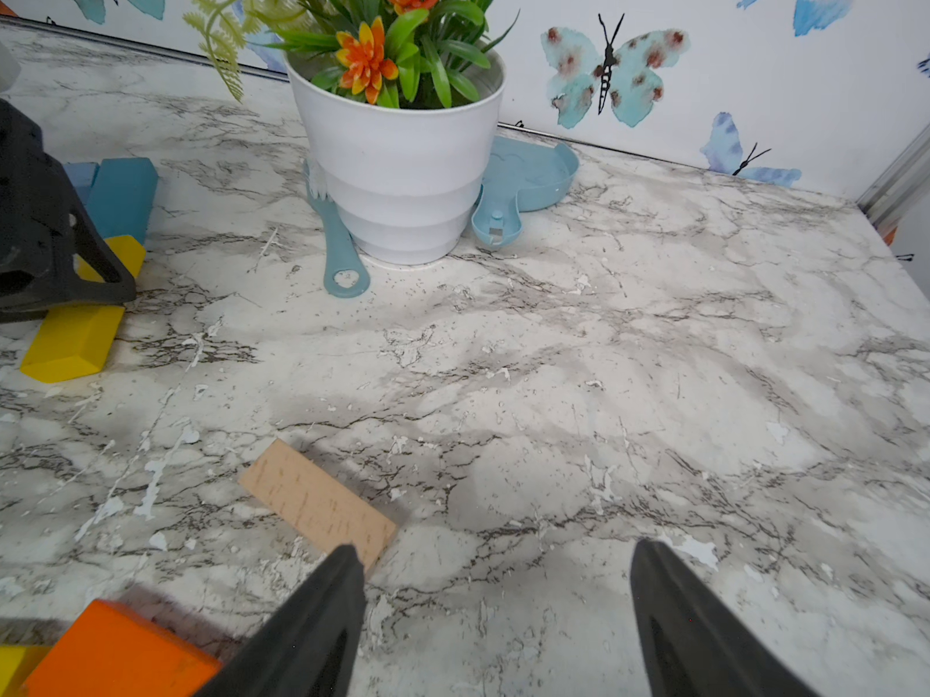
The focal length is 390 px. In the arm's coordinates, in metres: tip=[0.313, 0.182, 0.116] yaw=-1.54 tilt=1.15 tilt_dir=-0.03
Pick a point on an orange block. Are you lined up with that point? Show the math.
Orange block: at (116, 654)
Spot straight below the gripper: (458, 623)
Error right in the picture ≈ -0.126 m
Error up in the picture ≈ -0.013 m
Picture right, in the arm's axes = (cos(yaw), sin(yaw)) = (cos(-1.54), sin(-1.54)) = (0.031, -1.000)
Picture up, in the arm's axes = (-sin(yaw), cos(yaw)) = (1.000, 0.031)
Move = error right * picture right + error up * picture up = -0.126 * (0.031, -1.000) + (-0.013) * (1.000, 0.031) = (-0.017, 0.126) m
New position = tip + move = (0.313, 0.182) + (-0.017, 0.126) = (0.296, 0.308) m
Length of the move = sqrt((-0.017)^2 + 0.126^2) = 0.127 m
Lined up (within 0.02 m)? 0.127 >= 0.02, so no
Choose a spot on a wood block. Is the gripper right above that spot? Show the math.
Wood block: at (290, 485)
Spot straight below the gripper: (458, 623)
Error right in the picture ≈ -0.084 m
Error up in the picture ≈ 0.048 m
Picture right, in the arm's axes = (cos(yaw), sin(yaw)) = (cos(-1.54), sin(-1.54)) = (0.031, -1.000)
Picture up, in the arm's axes = (-sin(yaw), cos(yaw)) = (1.000, 0.031)
Move = error right * picture right + error up * picture up = -0.084 * (0.031, -1.000) + 0.048 * (1.000, 0.031) = (0.045, 0.085) m
New position = tip + move = (0.313, 0.182) + (0.045, 0.085) = (0.358, 0.267) m
Length of the move = sqrt(0.045^2 + 0.085^2) = 0.096 m
Lined up (within 0.02 m)? 0.096 >= 0.02, so no
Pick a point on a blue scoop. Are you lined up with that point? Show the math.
Blue scoop: at (530, 172)
Spot straight below the gripper: (458, 623)
Error right in the picture ≈ 0.052 m
Error up in the picture ≈ 0.354 m
Picture right, in the arm's axes = (cos(yaw), sin(yaw)) = (cos(-1.54), sin(-1.54)) = (0.031, -1.000)
Picture up, in the arm's axes = (-sin(yaw), cos(yaw)) = (1.000, 0.031)
Move = error right * picture right + error up * picture up = 0.052 * (0.031, -1.000) + 0.354 * (1.000, 0.031) = (0.356, -0.041) m
New position = tip + move = (0.313, 0.182) + (0.356, -0.041) = (0.669, 0.141) m
Length of the move = sqrt(0.356^2 + (-0.041)^2) = 0.358 m
Lined up (within 0.02 m)? 0.358 >= 0.02, so no
